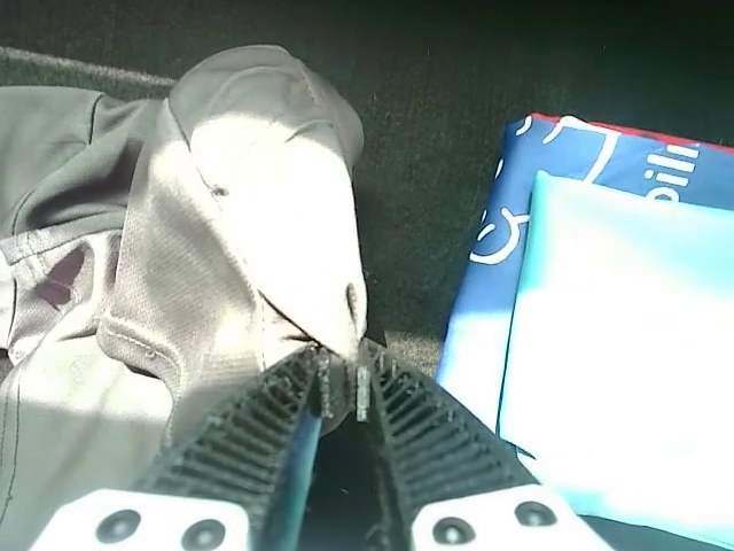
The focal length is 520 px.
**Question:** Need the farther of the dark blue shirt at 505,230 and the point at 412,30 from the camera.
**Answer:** The point at 412,30 is the farther one.

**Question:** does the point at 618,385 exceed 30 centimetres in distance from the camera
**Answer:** no

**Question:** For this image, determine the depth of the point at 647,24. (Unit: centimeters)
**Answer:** 27.8 centimetres from the camera.

